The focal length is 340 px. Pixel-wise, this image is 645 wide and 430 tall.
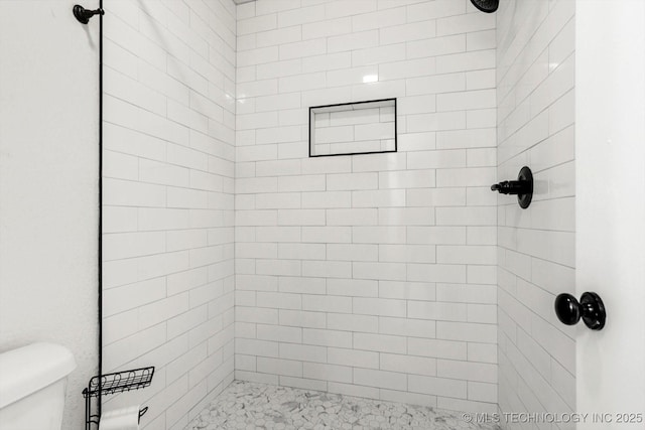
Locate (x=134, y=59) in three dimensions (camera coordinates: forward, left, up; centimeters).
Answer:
(141, 78, 64)

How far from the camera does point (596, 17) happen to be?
0.66 meters

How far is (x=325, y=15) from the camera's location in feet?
6.68

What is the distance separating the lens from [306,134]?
6.73 ft

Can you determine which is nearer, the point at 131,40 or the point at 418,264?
the point at 131,40

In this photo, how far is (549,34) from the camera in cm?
112

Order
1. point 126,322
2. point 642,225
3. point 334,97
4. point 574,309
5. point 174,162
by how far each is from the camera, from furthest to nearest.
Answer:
point 334,97
point 174,162
point 126,322
point 574,309
point 642,225

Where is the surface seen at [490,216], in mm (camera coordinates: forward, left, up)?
(1777, -873, -5)

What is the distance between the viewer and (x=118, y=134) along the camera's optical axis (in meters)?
1.33

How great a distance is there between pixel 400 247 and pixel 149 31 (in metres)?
1.59

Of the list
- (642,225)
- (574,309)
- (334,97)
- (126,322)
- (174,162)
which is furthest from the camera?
(334,97)

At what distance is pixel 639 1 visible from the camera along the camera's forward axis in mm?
541

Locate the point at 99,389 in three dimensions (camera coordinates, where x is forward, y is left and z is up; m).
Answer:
(1.17, 0.77, -0.60)

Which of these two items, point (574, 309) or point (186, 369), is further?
point (186, 369)

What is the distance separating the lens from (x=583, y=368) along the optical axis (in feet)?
2.32

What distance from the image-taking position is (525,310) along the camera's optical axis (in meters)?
1.35

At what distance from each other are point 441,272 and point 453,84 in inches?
40.0

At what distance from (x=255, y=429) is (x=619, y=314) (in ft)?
5.33

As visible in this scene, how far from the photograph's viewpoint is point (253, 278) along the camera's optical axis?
7.00 ft

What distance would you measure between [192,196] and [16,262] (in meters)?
0.85

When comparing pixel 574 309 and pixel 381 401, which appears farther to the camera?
pixel 381 401

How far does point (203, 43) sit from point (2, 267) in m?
1.43

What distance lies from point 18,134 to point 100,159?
262 millimetres
